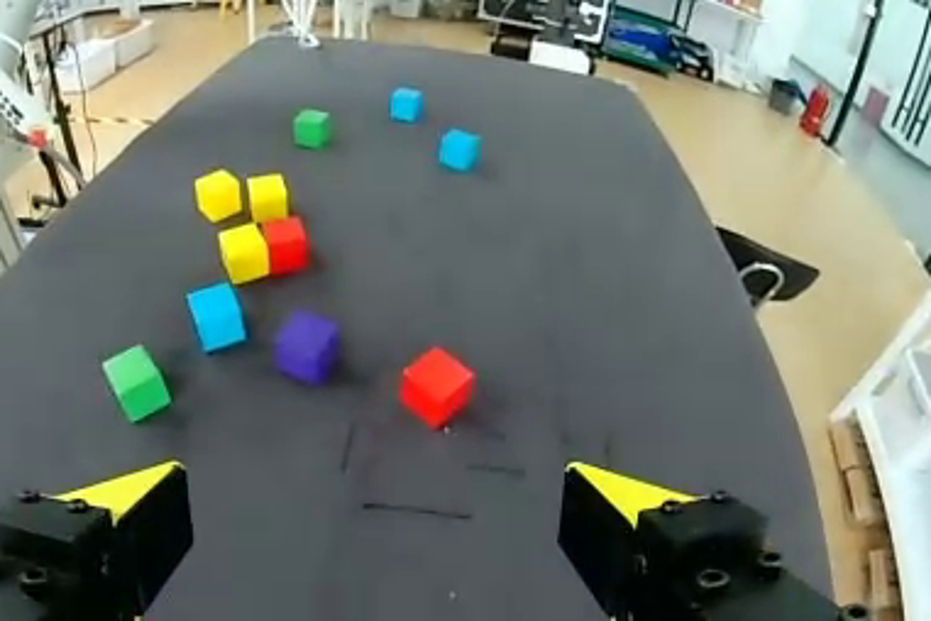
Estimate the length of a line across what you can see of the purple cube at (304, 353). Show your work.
Actual size ~ 4.0 cm
Edge pixels: (294, 378), (319, 319)
Size in the image = sqrt((319 - 294)**2 + (378 - 319)**2) = 64 px
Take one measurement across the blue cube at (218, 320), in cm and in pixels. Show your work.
Actual size ~ 4.0 cm
Edge pixels: (208, 287), (227, 345)
Size in the image = sqrt((227 - 208)**2 + (345 - 287)**2) = 61 px
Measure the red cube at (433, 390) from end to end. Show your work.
Actual size ~ 3.9 cm
Edge pixels: (416, 412), (457, 360)
Size in the image = sqrt((457 - 416)**2 + (412 - 360)**2) = 66 px
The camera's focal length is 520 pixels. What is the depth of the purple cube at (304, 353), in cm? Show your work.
Depth = focal length * actual size / size in the image = 520 * 4.0 / 64 = 32.5 cm
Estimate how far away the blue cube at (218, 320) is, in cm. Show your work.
Depth = focal length * actual size / size in the image = 520 * 4.0 / 61 = 34.1 cm
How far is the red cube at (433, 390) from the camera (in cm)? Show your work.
Depth = focal length * actual size / size in the image = 520 * 3.9 / 66 = 30.7 cm
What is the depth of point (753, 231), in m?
1.94
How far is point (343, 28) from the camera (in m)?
2.82
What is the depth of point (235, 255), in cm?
36.5
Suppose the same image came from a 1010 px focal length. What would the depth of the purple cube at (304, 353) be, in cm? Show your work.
Depth = focal length * actual size / size in the image = 1010 * 4.0 / 64 = 63.1 cm
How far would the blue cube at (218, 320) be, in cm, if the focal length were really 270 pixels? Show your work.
Depth = focal length * actual size / size in the image = 270 * 4.0 / 61 = 17.7 cm
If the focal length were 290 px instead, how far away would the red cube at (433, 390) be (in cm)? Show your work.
Depth = focal length * actual size / size in the image = 290 * 3.9 / 66 = 17.1 cm
